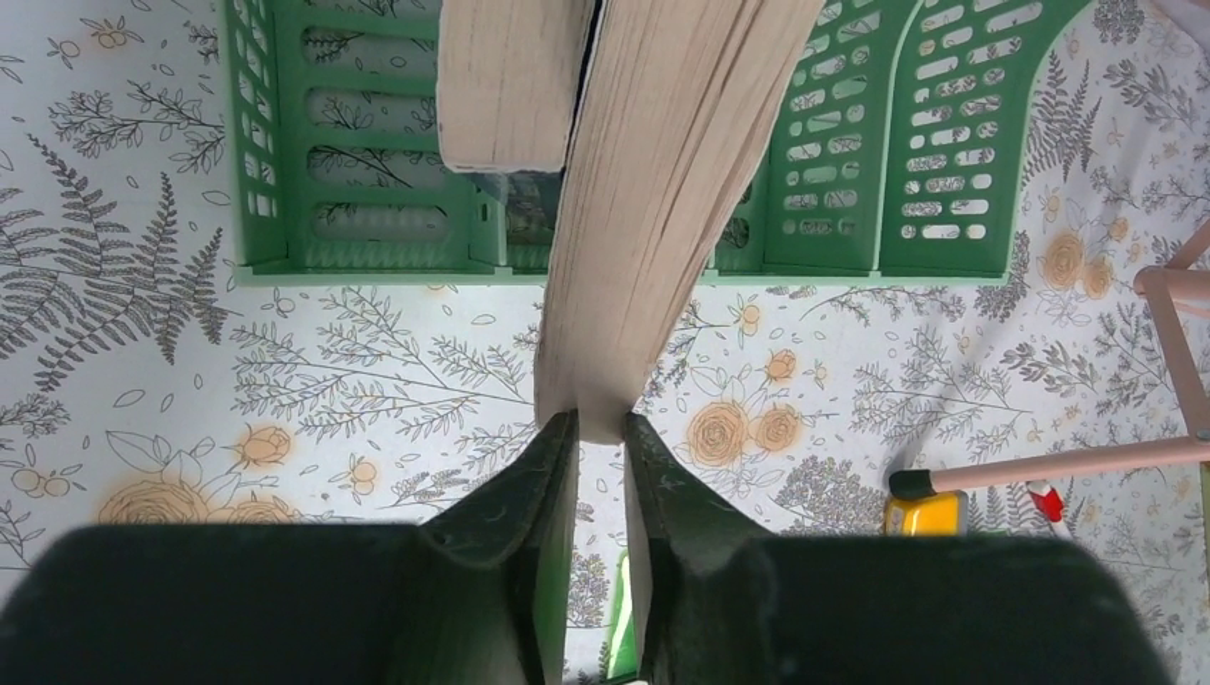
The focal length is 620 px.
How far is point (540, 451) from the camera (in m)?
0.113
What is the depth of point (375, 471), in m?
0.296
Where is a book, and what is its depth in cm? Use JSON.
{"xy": [695, 57], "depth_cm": 9.3}
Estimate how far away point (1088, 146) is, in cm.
41.7
